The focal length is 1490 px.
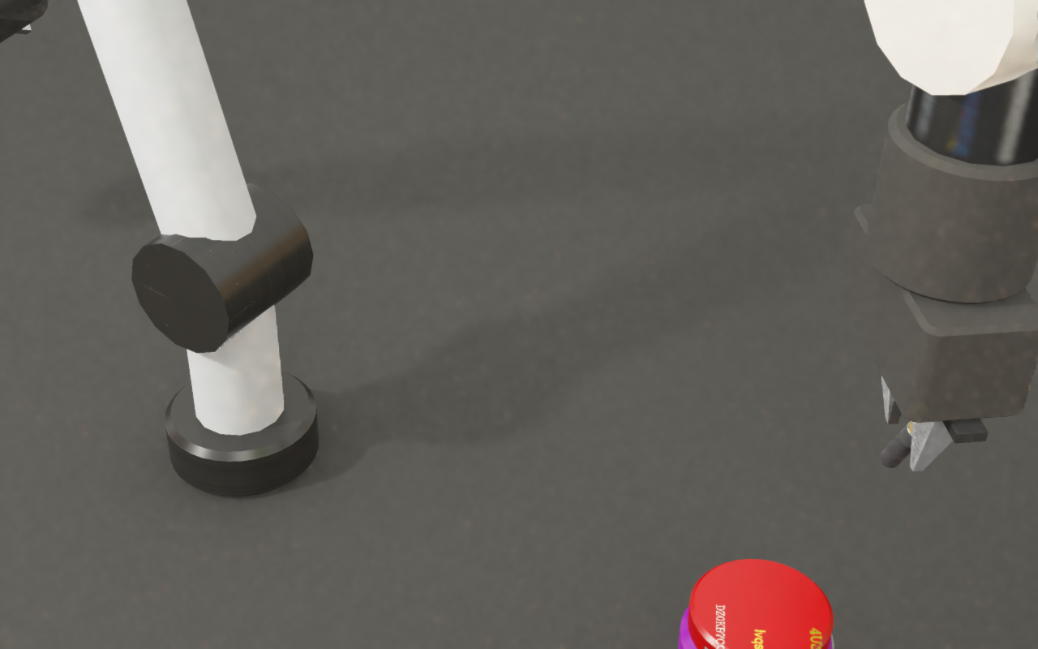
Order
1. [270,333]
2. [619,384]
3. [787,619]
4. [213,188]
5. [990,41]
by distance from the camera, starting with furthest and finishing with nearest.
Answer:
[619,384] > [270,333] > [213,188] > [787,619] > [990,41]

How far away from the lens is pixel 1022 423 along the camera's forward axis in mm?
953

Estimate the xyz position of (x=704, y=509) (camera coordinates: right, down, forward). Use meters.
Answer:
(0.110, 0.109, 0.883)

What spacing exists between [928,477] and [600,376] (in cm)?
21.8

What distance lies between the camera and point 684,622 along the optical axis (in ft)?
2.283

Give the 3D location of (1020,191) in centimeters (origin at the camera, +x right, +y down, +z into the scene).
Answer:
(20.4, -5.4, 60.7)

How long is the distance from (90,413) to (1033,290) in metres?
0.661

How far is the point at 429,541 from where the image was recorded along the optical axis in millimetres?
857

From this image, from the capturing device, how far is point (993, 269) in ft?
2.065

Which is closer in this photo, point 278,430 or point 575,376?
point 278,430

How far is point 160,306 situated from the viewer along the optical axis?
824mm

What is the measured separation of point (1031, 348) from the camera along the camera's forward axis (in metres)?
0.639

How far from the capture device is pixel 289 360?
0.992 meters

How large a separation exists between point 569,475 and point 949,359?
12.53 inches

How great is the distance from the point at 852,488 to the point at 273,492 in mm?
348

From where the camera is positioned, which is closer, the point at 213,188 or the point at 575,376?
the point at 213,188

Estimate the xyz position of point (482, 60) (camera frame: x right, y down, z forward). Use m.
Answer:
(-0.034, -0.241, 1.359)

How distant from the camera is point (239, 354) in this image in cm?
84.3

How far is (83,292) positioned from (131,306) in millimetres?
41

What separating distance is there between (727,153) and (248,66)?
43.9 cm

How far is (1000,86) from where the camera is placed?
1.923ft

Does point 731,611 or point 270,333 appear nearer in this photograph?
point 731,611

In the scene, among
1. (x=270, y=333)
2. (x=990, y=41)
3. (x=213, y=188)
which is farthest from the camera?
(x=270, y=333)
